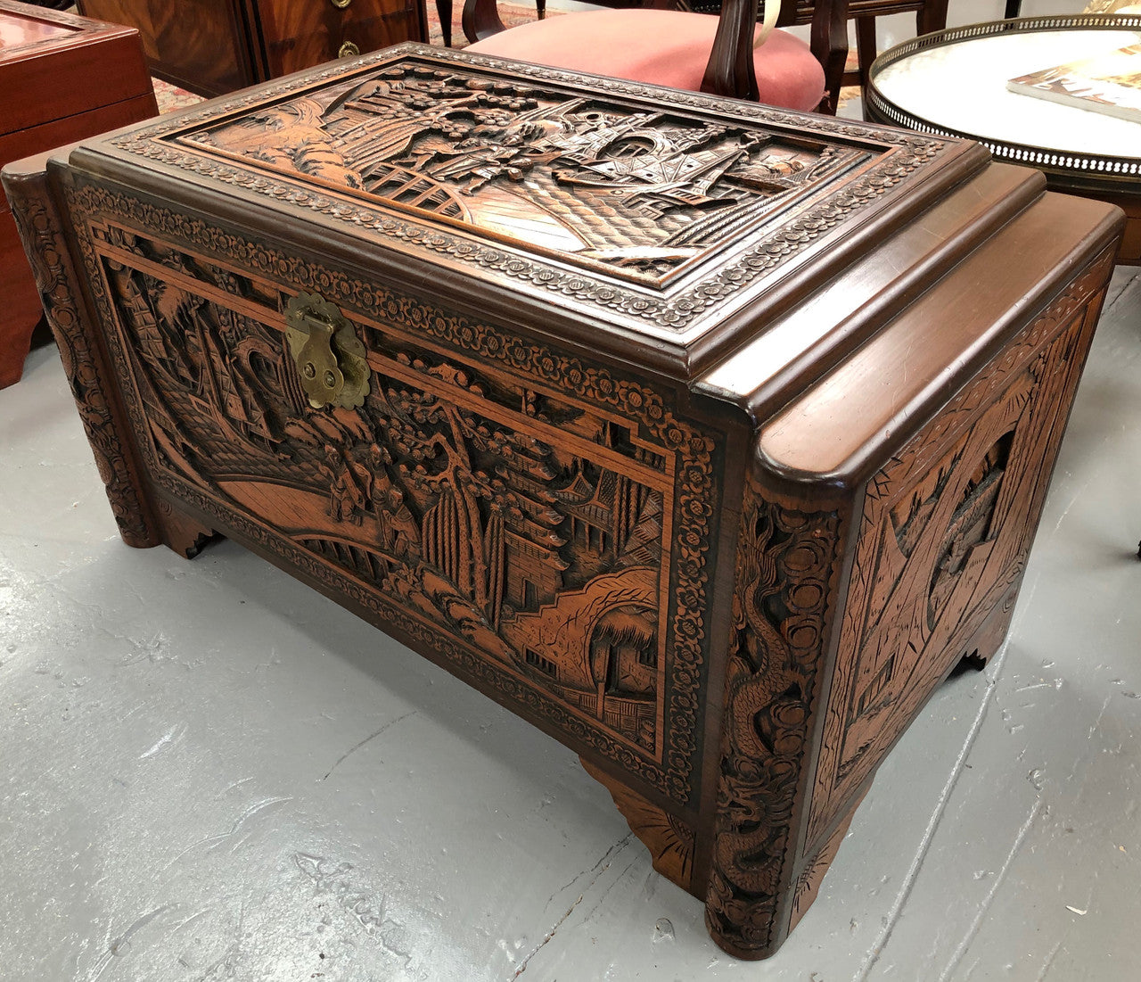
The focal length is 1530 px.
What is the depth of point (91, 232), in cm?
166.0
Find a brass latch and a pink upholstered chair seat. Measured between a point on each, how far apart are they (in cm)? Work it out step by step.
Brass latch: at (325, 353), depth: about 146.6 cm
Pink upholstered chair seat: at (656, 50), depth: about 221.6 cm
Offset in the image plane: about 61.8 cm
Depth offset = 221.6 - 146.6 = 75.0 cm
Straight-line distance = sqrt(offset in the image plane^2 + depth offset^2) = sqrt(61.8^2 + 75.0^2) = 97.2 cm
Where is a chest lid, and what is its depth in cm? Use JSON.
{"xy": [550, 194], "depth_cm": 146.5}
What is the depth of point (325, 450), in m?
1.567
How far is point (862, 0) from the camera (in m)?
2.937
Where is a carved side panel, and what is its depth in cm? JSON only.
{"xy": [439, 484], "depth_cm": 146.6}
